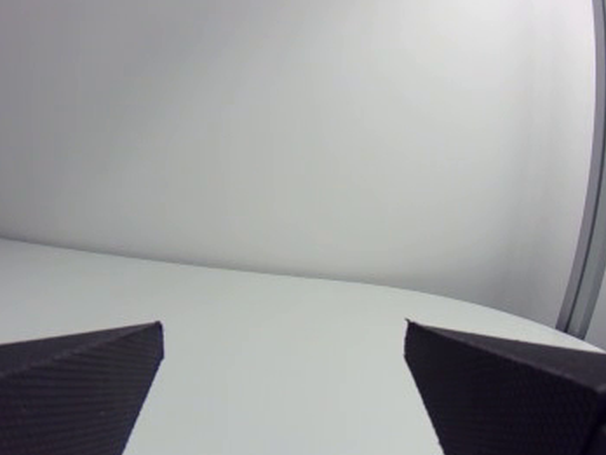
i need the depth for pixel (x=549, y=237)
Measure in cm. 81.4 cm
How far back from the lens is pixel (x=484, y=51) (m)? 0.723 m
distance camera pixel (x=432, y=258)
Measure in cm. 81.5 cm
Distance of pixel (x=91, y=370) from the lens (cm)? 6.9 cm
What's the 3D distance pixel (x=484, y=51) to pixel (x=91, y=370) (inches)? 34.7 in
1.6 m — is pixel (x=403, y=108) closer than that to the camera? yes
